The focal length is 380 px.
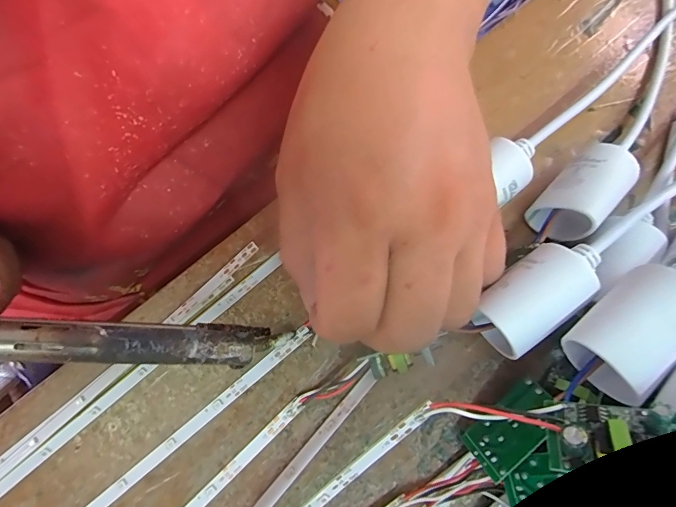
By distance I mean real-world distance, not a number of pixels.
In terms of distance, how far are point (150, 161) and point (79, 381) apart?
107 mm

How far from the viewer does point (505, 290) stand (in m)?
0.147

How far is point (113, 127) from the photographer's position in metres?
0.151

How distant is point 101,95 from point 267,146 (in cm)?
9.7

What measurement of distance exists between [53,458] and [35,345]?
8.1 cm

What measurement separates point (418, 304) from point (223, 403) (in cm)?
10.4

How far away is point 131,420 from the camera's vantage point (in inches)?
6.77

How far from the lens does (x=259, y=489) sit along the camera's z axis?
0.164 meters

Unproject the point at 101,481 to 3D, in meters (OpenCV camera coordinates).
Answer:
(-0.103, 0.099, 0.166)

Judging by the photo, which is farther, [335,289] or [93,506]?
[93,506]

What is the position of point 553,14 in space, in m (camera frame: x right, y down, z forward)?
(0.126, -0.140, 0.223)

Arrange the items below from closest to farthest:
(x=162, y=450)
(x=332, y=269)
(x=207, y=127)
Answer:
1. (x=332, y=269)
2. (x=162, y=450)
3. (x=207, y=127)

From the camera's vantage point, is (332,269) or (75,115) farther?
(75,115)

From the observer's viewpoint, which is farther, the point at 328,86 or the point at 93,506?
the point at 93,506

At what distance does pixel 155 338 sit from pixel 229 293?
0.163 ft

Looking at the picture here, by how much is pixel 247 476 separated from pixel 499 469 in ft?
0.342

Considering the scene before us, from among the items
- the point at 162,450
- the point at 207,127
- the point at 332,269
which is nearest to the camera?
the point at 332,269

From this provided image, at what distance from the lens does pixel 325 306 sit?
13.0 cm

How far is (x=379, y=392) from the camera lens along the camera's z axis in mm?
173

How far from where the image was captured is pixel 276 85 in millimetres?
214

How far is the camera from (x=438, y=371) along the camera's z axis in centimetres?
17.5

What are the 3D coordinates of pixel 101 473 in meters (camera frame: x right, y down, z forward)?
(-0.104, 0.096, 0.167)

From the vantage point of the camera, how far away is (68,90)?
5.52 inches
